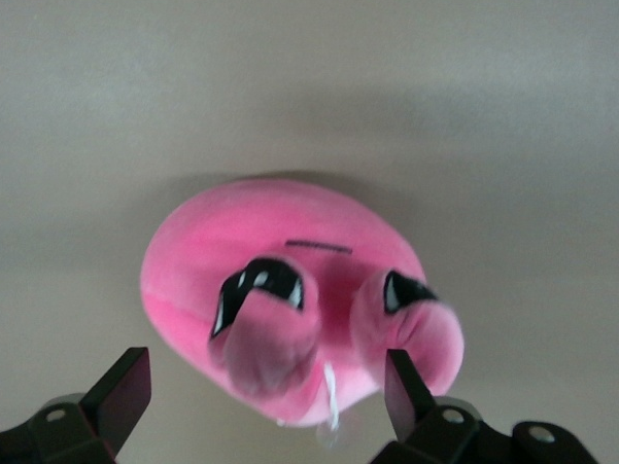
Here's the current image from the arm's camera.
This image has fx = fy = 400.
Is your hand currently to the left of the black eye at (403, 291)? Answer in JSON.
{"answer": true}

From the camera's view, to reach the pink toy at (279, 284), which way must the black eye at (403, 291) travel horizontally? Answer in JSON.
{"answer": "left"}

Assess: does a 7 centimeters forward motion of the gripper take the fingertips past the pink toy at (279, 284)? Answer in JSON.
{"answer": true}

